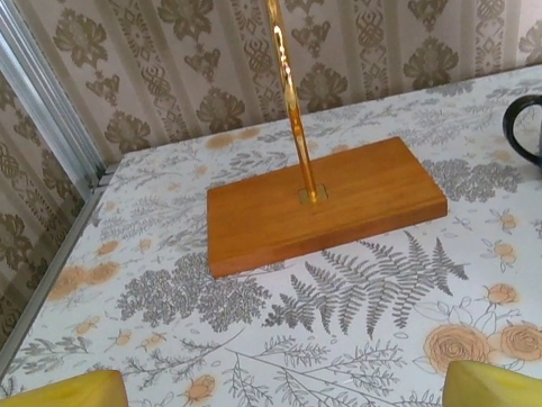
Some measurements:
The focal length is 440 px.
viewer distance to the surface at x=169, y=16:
544mm
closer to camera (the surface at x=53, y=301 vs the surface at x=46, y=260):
the surface at x=53, y=301
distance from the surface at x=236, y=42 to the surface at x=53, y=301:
369mm
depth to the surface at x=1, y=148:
519mm
